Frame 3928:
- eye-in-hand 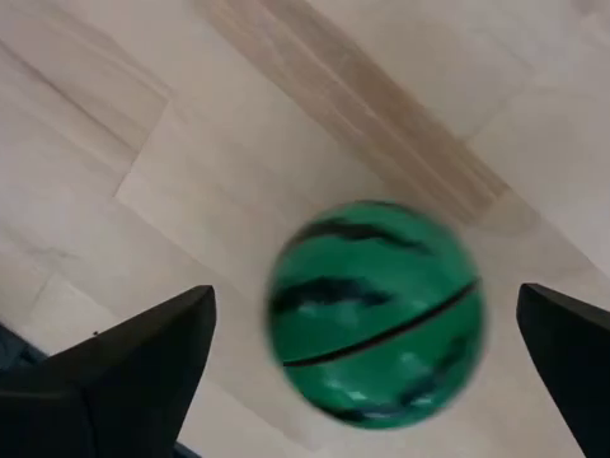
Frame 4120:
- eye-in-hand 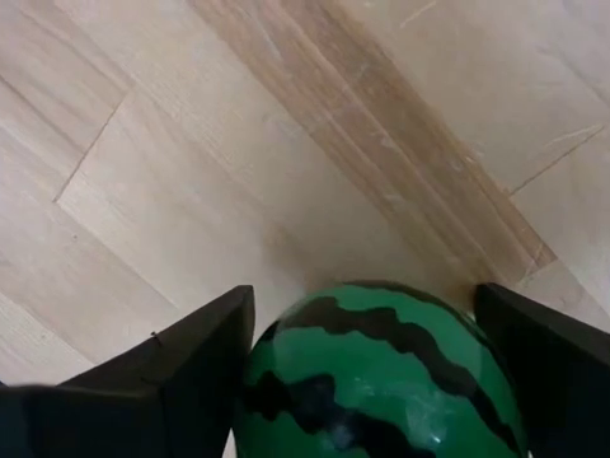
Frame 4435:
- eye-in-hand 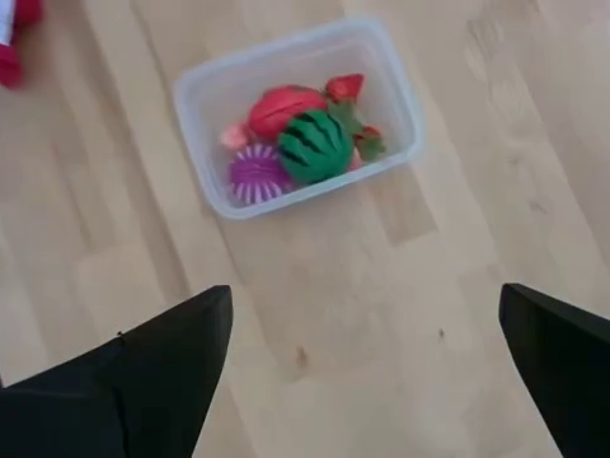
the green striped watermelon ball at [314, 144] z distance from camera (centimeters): 31.4
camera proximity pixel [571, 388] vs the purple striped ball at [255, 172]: pixel [571, 388]
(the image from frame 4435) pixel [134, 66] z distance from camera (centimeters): 40.2
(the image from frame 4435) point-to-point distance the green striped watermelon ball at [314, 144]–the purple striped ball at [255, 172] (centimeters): 6.2
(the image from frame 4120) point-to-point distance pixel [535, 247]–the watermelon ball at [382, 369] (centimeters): 5.5
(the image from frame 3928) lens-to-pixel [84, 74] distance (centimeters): 13.5
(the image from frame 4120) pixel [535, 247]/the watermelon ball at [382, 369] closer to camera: watermelon ball at [382, 369]
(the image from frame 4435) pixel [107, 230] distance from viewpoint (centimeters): 38.8
